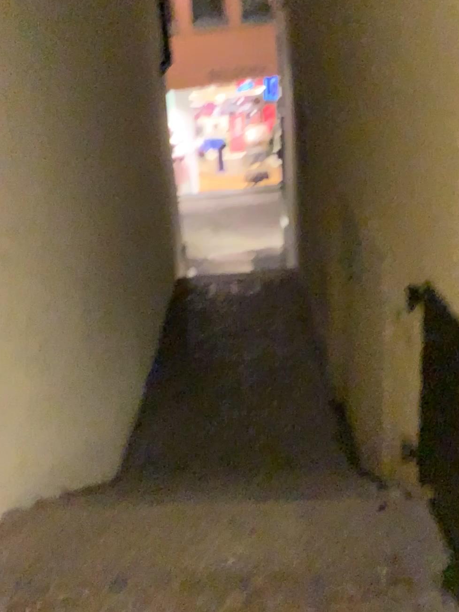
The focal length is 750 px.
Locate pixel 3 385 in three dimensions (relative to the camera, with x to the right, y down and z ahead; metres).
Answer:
(-0.73, 0.26, 2.40)

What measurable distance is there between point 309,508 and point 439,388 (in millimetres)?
540

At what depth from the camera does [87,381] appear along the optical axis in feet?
11.5

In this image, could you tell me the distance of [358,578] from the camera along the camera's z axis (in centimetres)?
194

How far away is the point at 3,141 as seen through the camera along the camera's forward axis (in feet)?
8.39

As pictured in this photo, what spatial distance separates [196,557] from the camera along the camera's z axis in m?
2.05

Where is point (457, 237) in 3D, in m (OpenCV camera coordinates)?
(0.57, -0.17, 1.90)

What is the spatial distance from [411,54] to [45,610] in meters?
1.84

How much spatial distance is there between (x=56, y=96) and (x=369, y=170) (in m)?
1.39

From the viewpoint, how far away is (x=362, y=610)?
183cm

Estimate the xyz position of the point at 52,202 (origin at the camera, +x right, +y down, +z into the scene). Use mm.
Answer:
(-740, -433, 3151)

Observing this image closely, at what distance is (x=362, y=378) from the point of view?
12.8ft

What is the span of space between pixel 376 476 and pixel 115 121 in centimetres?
278

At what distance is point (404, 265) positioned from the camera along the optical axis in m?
2.57

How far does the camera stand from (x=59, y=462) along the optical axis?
3013 millimetres

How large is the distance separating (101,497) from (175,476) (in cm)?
76

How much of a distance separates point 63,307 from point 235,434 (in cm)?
159

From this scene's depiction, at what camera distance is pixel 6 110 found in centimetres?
261
